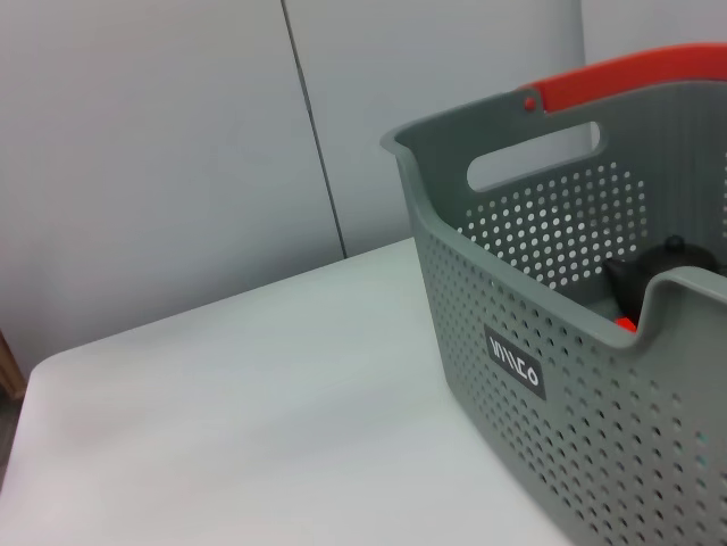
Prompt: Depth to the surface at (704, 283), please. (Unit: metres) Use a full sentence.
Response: Seen from the camera, the surface at (704, 283) lies at a depth of 0.200 metres.

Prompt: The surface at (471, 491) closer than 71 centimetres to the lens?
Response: Yes.

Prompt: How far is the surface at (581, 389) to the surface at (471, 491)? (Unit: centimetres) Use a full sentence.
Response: A string stretched from the surface at (581, 389) to the surface at (471, 491) would measure 14.7 centimetres.

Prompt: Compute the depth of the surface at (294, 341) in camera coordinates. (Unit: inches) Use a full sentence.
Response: Along the camera's viewing axis, the surface at (294, 341) is 24.7 inches out.

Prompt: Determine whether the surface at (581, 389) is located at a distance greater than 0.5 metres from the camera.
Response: No.

